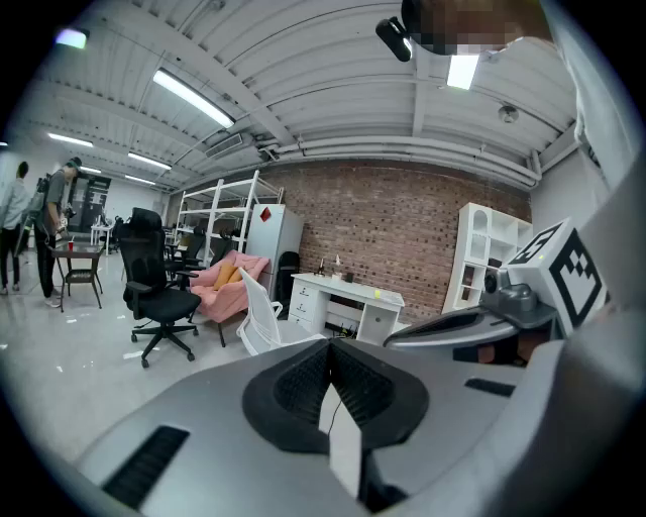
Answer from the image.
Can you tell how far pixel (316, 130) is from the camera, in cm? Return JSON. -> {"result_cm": 195.7}
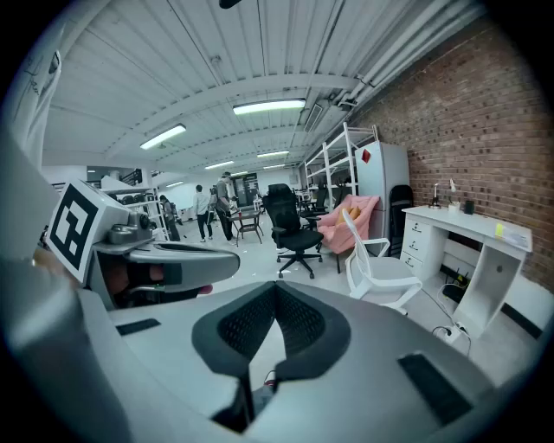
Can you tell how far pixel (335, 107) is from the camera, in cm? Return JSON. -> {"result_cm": 197.3}
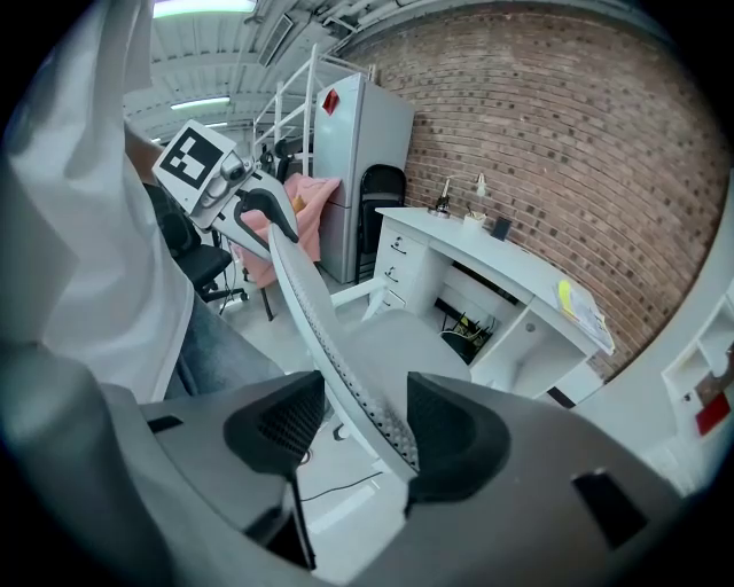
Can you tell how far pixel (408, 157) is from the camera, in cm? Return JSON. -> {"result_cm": 120.0}
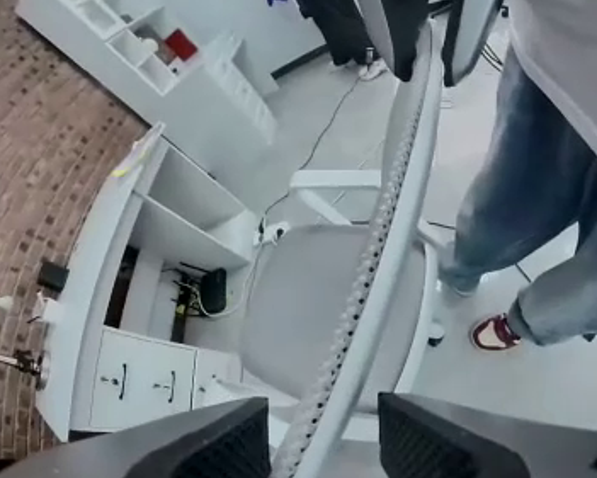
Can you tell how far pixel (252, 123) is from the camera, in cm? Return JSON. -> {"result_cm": 170.2}
